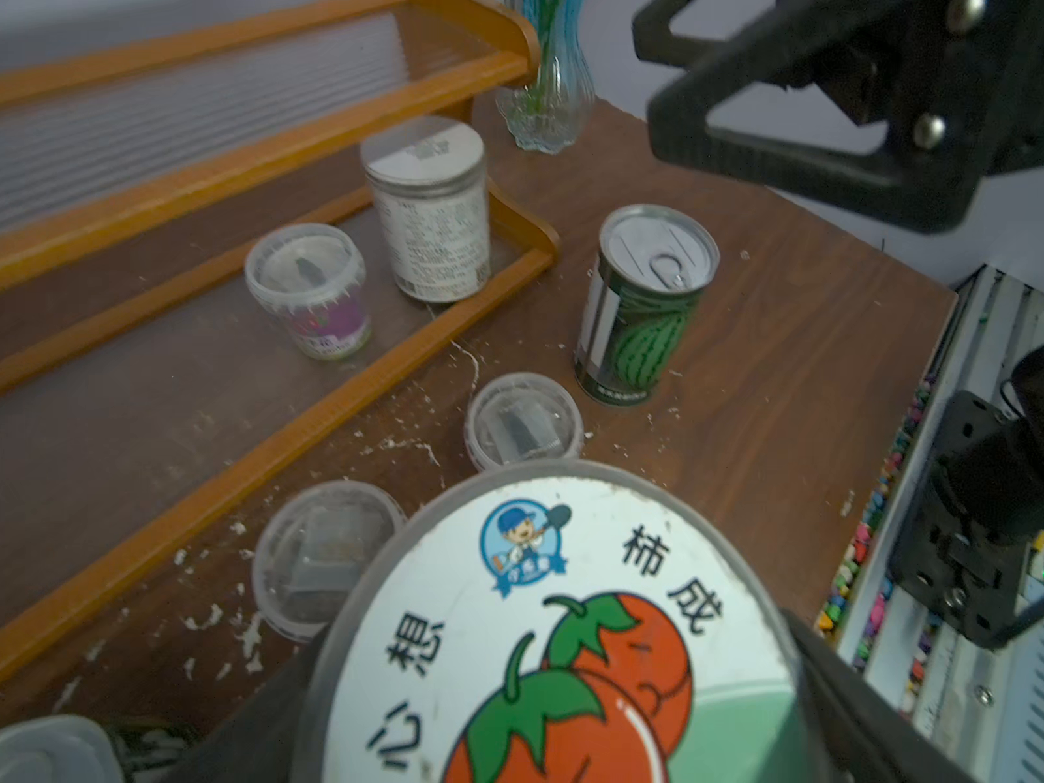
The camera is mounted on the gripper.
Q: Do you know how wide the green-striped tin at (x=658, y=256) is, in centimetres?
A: Close to 6.4 centimetres.
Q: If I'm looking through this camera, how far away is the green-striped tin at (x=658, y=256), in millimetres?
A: The camera is 264 millimetres from the green-striped tin at (x=658, y=256).
